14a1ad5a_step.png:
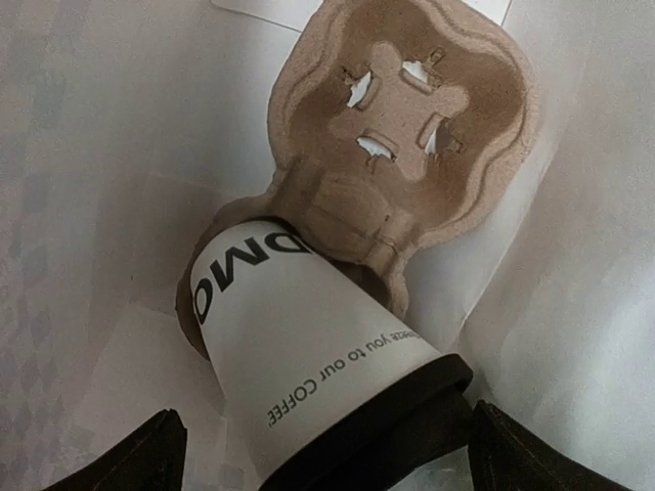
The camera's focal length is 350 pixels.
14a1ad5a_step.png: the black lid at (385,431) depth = 7.4cm.
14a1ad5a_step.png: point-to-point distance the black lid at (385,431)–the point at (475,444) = 3.6cm.
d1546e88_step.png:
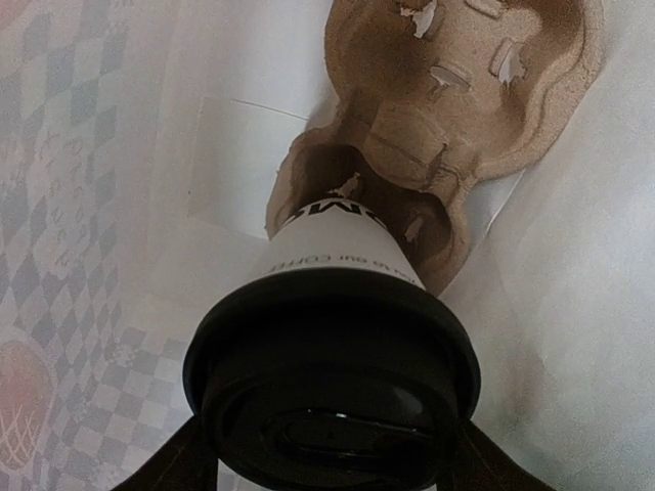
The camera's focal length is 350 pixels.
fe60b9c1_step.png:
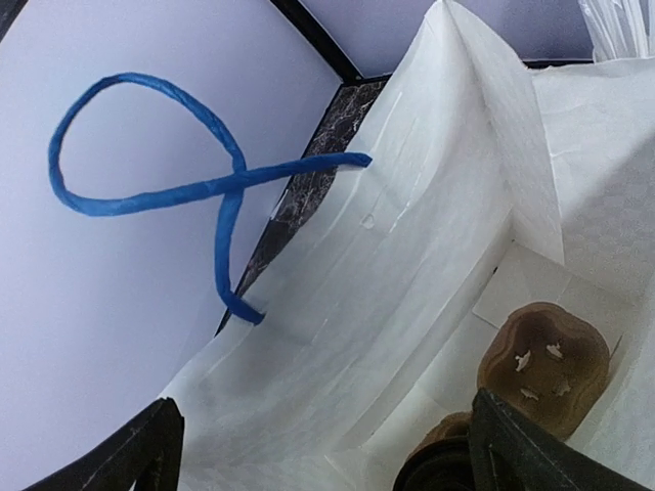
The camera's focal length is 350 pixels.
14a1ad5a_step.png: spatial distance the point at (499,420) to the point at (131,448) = 9.3cm.
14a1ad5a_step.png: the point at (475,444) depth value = 8.5cm.
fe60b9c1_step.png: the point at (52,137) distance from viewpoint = 38.5cm.
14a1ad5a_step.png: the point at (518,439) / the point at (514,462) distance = 0.6cm.
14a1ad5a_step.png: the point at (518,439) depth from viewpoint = 6.6cm.
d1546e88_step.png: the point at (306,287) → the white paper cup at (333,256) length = 1.6cm.
